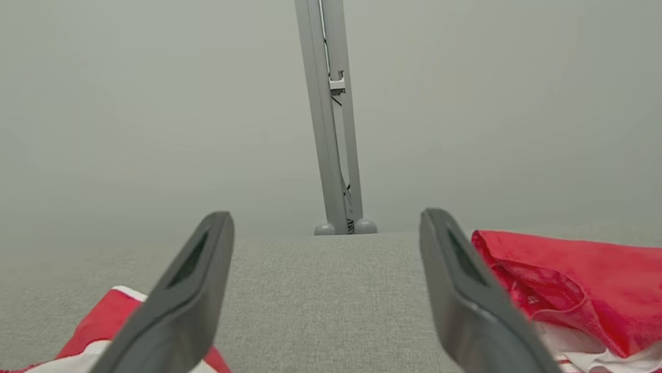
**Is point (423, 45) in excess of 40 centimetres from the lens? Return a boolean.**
True

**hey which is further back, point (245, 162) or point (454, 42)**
Point (245, 162).

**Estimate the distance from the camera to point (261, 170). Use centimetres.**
78 centimetres.

